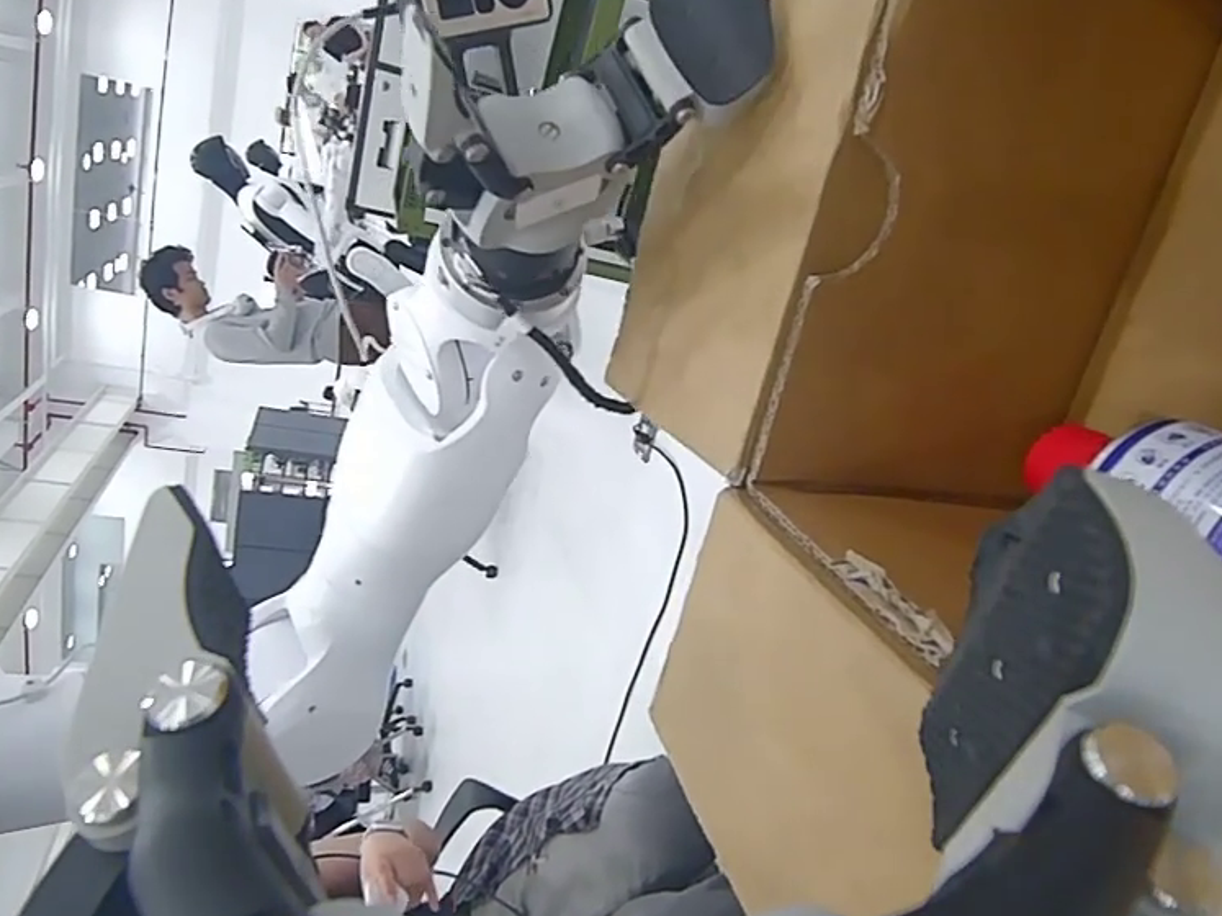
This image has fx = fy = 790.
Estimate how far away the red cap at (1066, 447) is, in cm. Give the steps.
Physical span ≈ 3.2 cm
Endpoints: (1022, 473), (1098, 430)
Span in the image = √((1098 − 1022)² + (473 − 430)²) = 87 px
Depth = focal length × physical span / span in the image = 790 × 3.2 / 87 = 29.1 cm
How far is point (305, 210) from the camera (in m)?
3.242
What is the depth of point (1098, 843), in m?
0.062
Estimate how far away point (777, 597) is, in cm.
27.7
